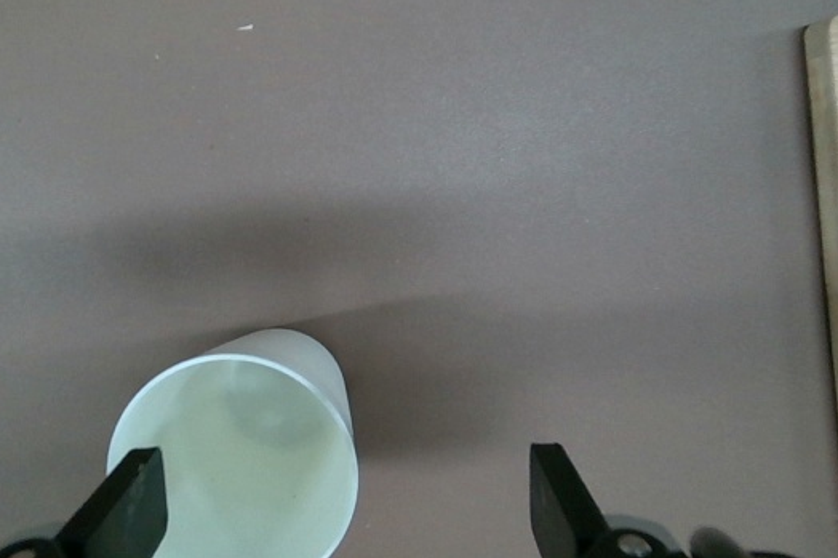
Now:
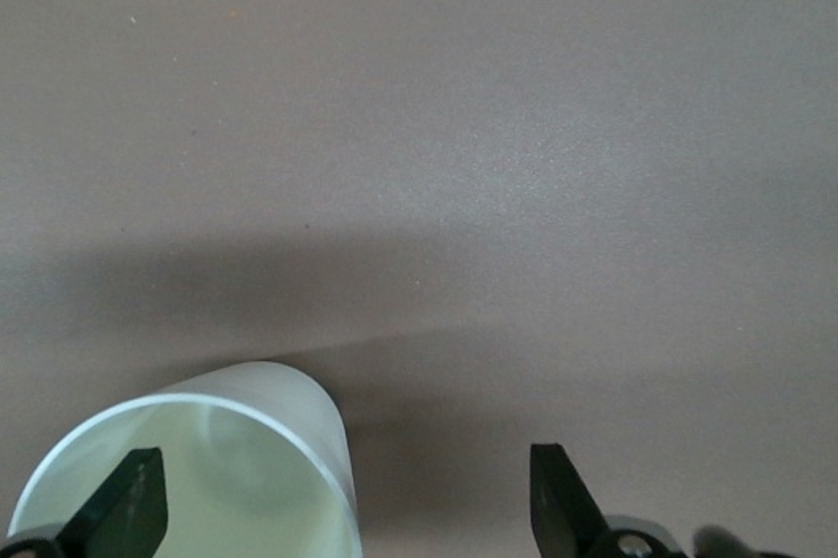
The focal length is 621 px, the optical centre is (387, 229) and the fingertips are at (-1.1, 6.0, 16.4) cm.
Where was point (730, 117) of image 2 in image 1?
[646, 118]
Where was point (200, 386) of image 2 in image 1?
[228, 348]
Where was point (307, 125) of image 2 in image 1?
[303, 137]
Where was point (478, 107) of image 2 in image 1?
[442, 118]
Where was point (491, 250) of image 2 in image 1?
[455, 232]
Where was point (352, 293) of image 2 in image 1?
[346, 271]
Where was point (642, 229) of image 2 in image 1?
[576, 212]
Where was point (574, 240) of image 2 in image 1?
[522, 223]
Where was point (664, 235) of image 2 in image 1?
[594, 216]
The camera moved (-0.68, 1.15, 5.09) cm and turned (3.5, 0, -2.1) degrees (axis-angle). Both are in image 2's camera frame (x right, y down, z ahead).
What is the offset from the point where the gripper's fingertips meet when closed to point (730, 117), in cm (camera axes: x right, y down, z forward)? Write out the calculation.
In image 1: (646, 118)
Lens distortion: small
With the camera's turn undone = (646, 118) rotated by (-3.5, 0, 2.1) degrees = (647, 166)
Shift in x = 647 − 730 = -83 px
Pixels from centre = 647 − 387 = 260 px
Depth = (focal length × move right − pixels from centre × move ahead) / shift = (621 × (-0.68) − 260 × 5.09) / (-83) = (-422.28 − 1323.4) / (-83) = -1745.68 / (-83) = 21.0 cm
Right of the camera = (x − centre x) × depth / focal length = (730 − 387) × 21.0 / 621 = 11.6 cm
Down from the camera = (y − centre y) × depth / focal length = (117 − 229) × 21.0 / 621 = -3.8 cm
Offset = (right, down, depth) − fingertips = (11.6, -3.8, 21.0) − (-1.1, 6.0, 16.4) = (12.7, -9.8, 4.6) cm
Between the fingers? no
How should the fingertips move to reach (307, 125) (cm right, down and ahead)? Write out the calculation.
In image 1: (303, 137)
Lens distortion: small
With the camera's turn undone = (303, 137) rotated by (-3.5, 0, 2.1) degrees = (306, 172)
Shift in y = 172 − 125 = 47 px
Pixels from centre = 172 − 229 = -57 px
Depth = (focal length × move down − pixels from centre × move ahead) / shift = (621 × 1.15 − (-57) × 5.09) / 47 = (714.15 − (-290.13)) / 47 = 1004.28 / 47 = 21.4 cm
Right of the camera = (x − centre x) × depth / focal length = (307 − 387) × 21.4 / 621 = -2.8 cm
Down from the camera = (y − centre y) × depth / focal length = (125 − 229) × 21.4 / 621 = -3.6 cm
Offset = (right, down, depth) − fingertips = (-2.8, -3.6, 21.4) − (-1.1, 6.0, 16.4) = (-1.7, -9.6, 5.0) cm
Between the fingers? no
